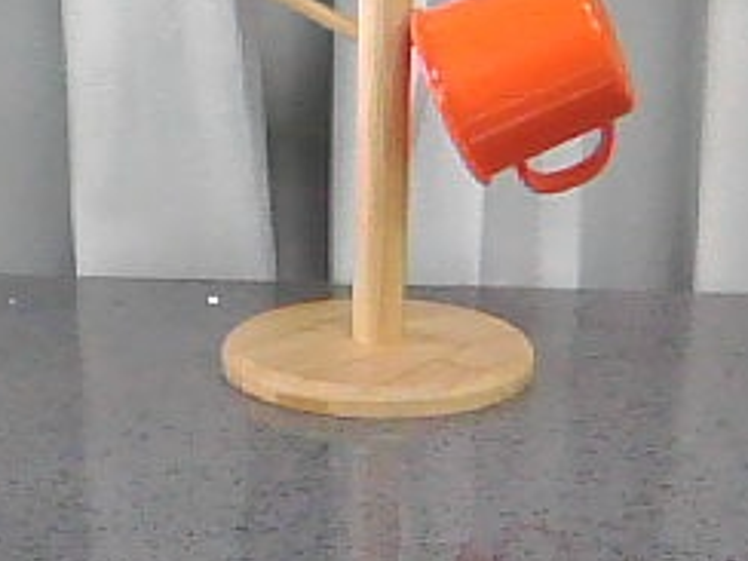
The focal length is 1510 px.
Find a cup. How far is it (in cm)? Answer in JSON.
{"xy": [522, 62], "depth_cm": 55.6}
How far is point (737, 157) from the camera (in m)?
0.731
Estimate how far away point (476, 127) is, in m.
0.563
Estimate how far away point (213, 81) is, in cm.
73.6
